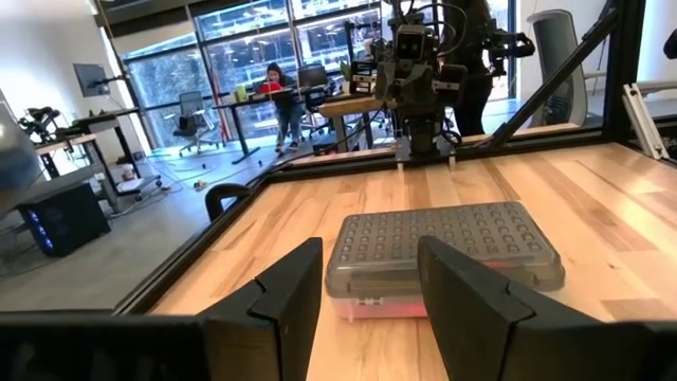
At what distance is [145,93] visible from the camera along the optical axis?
4.714 m

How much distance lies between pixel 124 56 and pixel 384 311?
5570mm

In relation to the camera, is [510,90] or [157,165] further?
[157,165]

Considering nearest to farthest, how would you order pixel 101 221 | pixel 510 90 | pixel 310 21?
pixel 101 221
pixel 510 90
pixel 310 21

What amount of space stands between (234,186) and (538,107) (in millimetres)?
632

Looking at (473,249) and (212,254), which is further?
(212,254)

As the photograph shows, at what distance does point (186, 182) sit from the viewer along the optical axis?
12.130ft

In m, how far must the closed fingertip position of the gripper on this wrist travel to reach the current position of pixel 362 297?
0.223

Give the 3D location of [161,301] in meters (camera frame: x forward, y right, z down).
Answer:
(0.428, -0.226, 0.134)

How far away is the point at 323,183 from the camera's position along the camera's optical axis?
733mm

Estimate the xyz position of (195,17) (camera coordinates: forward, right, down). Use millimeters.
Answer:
(4332, -1862, -2257)

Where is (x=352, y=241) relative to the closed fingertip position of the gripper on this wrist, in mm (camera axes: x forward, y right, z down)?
(250, 2, 30)

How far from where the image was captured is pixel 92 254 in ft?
8.587

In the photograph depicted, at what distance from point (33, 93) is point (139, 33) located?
155.8 centimetres

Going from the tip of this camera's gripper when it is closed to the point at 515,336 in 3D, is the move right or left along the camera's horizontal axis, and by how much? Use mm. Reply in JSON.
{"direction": "right", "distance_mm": 19}

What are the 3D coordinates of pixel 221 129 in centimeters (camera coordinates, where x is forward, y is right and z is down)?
(463.8, -162.1, -87.9)

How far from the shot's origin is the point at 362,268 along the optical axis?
1.035ft

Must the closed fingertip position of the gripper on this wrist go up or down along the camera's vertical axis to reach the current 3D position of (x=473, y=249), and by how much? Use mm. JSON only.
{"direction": "down", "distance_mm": 31}

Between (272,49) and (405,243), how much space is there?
450.3 centimetres

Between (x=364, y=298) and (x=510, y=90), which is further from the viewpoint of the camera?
(x=510, y=90)

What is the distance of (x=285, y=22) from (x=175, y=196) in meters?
2.465

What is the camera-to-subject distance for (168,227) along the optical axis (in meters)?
2.865

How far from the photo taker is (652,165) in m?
0.541

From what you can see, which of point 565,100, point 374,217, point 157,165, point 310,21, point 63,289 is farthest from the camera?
point 157,165

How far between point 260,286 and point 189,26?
17.117 ft

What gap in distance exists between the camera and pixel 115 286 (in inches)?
83.14

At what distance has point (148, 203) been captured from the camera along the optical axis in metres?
3.560
